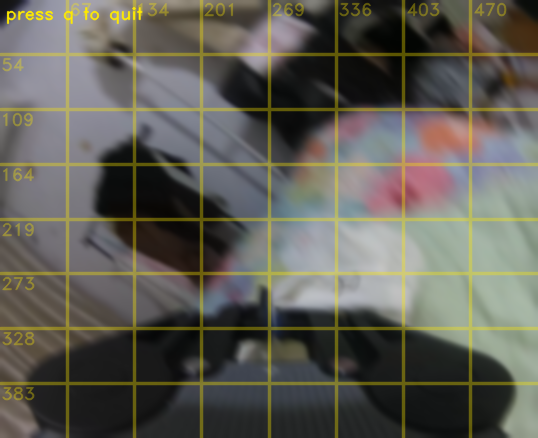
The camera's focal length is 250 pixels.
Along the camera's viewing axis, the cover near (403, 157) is 0.347 m out.
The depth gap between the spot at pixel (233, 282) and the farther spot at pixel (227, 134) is 0.386 m.
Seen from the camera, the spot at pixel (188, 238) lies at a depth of 0.986 m.
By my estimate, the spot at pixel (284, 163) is 1.226 m from the camera.
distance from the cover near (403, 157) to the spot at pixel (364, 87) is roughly 0.670 m
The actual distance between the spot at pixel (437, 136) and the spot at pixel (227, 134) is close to 0.868 m.
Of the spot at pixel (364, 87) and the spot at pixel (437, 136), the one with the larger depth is the spot at pixel (364, 87).
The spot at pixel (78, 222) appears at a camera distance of 1.198 m.
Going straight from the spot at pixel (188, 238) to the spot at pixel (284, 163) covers 0.600 m.
